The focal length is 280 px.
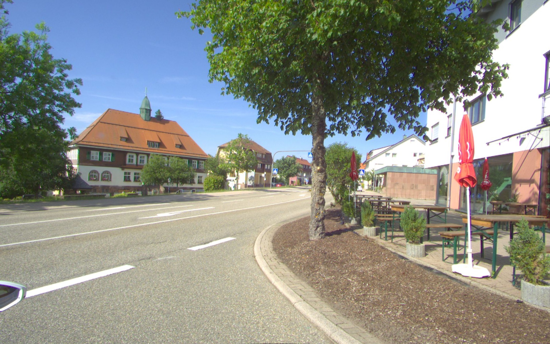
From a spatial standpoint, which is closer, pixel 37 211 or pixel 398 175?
pixel 37 211

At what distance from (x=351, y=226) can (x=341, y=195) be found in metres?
8.55

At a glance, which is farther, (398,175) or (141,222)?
(398,175)

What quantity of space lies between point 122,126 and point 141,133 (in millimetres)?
4051

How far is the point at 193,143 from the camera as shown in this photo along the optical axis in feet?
232

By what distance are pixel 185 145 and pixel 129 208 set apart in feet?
191

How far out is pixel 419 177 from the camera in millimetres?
31382

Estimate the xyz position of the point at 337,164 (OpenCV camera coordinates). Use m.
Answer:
(3.95, -0.75, 17.87)

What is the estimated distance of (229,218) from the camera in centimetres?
1145

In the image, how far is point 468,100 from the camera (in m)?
6.81

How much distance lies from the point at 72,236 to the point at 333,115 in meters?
7.46

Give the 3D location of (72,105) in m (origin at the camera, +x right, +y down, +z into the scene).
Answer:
(-12.54, -4.25, 17.41)

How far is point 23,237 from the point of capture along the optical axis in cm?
695

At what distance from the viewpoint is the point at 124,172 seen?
57.9 metres

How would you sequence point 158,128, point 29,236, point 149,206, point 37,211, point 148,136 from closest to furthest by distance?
point 29,236 < point 37,211 < point 149,206 < point 148,136 < point 158,128

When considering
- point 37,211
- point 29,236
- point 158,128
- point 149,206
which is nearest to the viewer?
point 29,236

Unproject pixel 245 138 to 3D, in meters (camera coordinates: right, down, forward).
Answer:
(-3.54, -4.42, 33.32)

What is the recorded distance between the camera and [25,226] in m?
8.38

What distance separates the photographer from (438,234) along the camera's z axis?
7.40 meters

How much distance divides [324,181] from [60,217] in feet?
31.4

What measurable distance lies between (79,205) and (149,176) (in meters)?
40.3

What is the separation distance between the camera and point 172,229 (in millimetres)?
8510

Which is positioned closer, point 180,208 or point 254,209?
point 180,208
